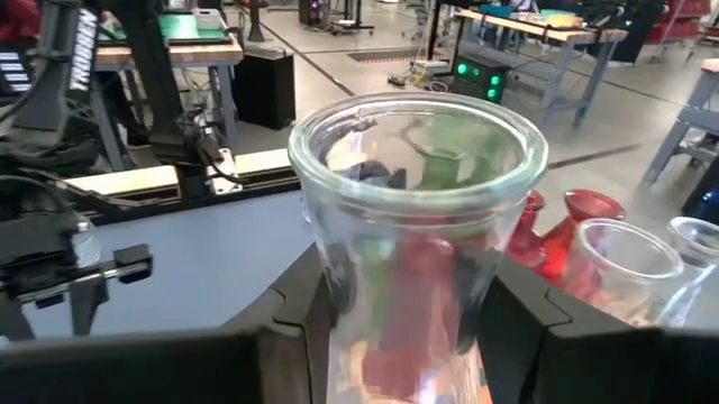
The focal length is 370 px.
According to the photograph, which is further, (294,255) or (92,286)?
(294,255)

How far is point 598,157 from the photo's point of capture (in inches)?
112.67

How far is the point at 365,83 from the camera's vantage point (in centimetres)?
413.5

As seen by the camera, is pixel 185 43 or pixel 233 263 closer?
pixel 233 263

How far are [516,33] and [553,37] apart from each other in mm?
630

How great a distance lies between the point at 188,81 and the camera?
3.157 metres

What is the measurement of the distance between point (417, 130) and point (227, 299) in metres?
0.498

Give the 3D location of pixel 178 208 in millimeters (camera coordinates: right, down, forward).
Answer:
(-339, 16, 684)

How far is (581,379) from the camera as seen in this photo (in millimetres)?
56

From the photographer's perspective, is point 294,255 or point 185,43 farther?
point 185,43

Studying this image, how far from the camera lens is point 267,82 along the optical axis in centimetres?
281.6

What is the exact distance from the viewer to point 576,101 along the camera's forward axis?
3.275 meters

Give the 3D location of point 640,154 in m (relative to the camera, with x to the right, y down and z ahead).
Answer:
(2.316, -0.369, 2.953)

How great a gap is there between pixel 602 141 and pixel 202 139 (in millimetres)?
3447

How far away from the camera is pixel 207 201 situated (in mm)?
699

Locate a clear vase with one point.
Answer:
[416, 225]

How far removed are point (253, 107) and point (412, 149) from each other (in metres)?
3.116

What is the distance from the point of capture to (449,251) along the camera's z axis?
6.7 centimetres
